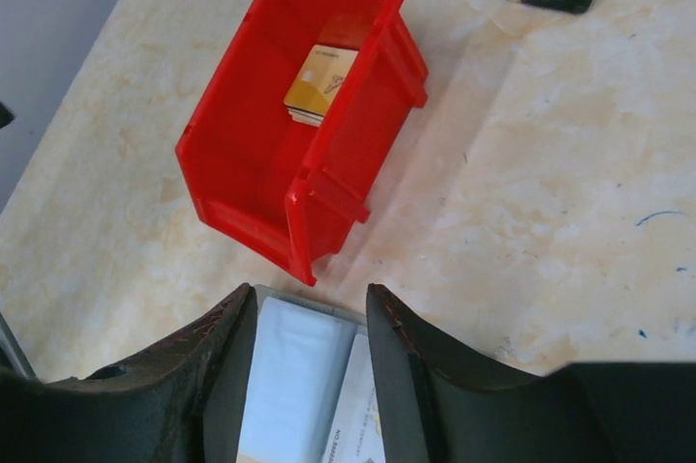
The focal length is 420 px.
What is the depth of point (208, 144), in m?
0.296
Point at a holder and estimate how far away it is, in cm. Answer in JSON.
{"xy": [295, 371], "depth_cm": 25.7}
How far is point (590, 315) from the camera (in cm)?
20.7
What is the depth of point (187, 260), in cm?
36.6
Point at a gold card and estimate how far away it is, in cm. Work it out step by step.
Pixel: (320, 81)
Edge pixels: (297, 121), (336, 48)
Size in pixels = √((336 - 297)² + (121 - 48)²) = 83 px
Actual size ≈ 6.3 cm
Depth = focal length × actual size / size in pixels = 420 × 6.3 / 83 = 31.9 cm
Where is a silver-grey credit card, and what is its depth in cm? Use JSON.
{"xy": [359, 415], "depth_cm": 23.9}
